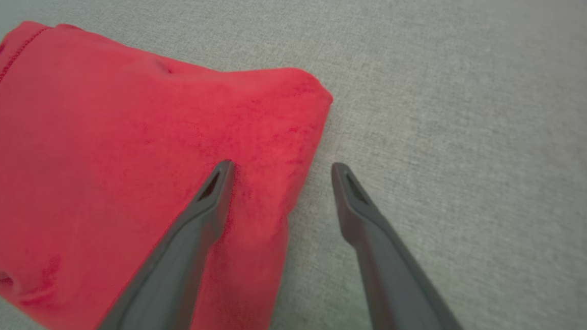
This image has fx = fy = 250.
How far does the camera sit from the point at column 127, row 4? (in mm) 214 mm
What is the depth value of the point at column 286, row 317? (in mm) 107 mm
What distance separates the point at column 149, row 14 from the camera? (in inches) 8.0 in
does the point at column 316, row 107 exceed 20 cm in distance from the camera no
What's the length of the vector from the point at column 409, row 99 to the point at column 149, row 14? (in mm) 220 mm
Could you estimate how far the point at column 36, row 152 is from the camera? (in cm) 12.0 cm
